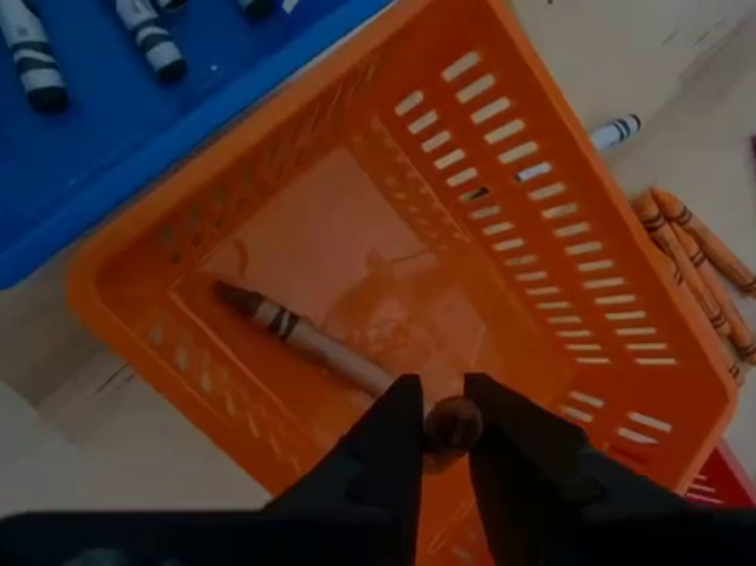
To set a cup down right next to the orange crayon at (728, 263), which side of the image should it go on, left or right?
Right.
With respect to the orange crayon, does a leftward slide of the gripper in the camera image move it away from it or toward it?
Away from it.
